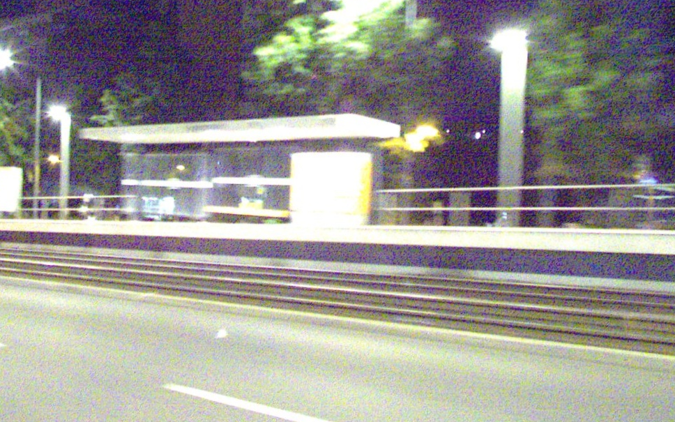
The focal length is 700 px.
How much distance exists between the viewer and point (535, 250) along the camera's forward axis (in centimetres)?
1396

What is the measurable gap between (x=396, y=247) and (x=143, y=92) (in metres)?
27.1

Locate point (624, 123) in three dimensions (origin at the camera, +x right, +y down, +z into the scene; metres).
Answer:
(9.91, -2.98, 25.95)

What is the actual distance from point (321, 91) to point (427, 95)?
6.58 meters

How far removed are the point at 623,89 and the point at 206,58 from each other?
1710 inches

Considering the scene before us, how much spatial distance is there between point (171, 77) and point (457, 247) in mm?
26654

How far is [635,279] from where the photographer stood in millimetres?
13747

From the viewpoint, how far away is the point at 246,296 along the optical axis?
11973 millimetres

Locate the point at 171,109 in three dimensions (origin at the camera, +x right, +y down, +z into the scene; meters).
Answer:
(-9.10, -5.40, 37.03)

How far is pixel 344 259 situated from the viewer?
17.2 meters

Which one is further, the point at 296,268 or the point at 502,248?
the point at 296,268

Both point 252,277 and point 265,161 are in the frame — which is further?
point 265,161

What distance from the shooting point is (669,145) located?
44086mm

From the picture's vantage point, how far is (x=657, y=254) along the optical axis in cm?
1286

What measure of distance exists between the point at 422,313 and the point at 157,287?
4.45 metres

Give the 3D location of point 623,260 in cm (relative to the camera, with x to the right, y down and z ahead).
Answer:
(523, 89, 1383)

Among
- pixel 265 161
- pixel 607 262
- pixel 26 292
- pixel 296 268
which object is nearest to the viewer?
pixel 26 292

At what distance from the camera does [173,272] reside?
1645cm

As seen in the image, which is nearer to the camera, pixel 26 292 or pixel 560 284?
pixel 26 292

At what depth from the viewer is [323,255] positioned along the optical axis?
17.5m

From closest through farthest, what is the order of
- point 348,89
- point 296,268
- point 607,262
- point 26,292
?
point 26,292 < point 607,262 < point 296,268 < point 348,89

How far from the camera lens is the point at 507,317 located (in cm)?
987

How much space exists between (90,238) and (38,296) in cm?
1249
